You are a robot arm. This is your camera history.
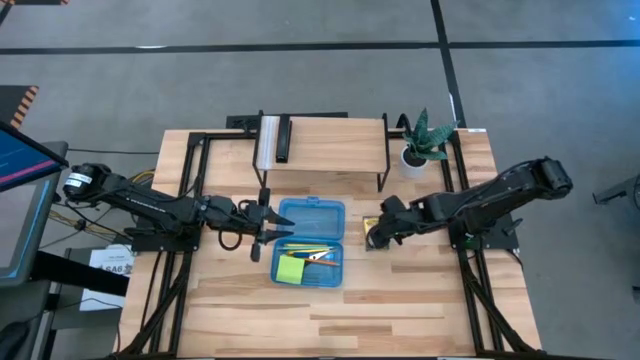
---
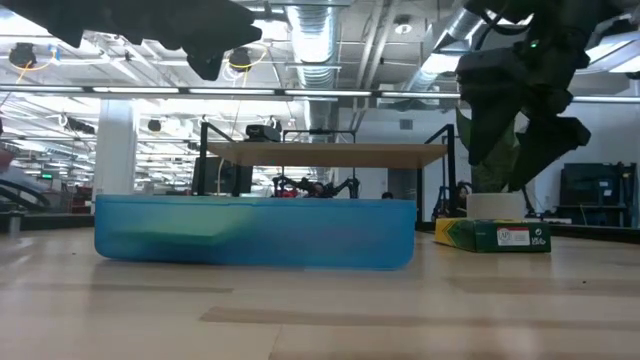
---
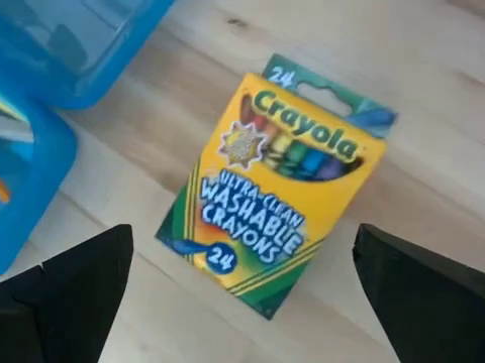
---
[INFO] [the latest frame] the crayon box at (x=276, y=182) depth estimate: 15.0 centimetres
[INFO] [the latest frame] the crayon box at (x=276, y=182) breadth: 7.0 centimetres
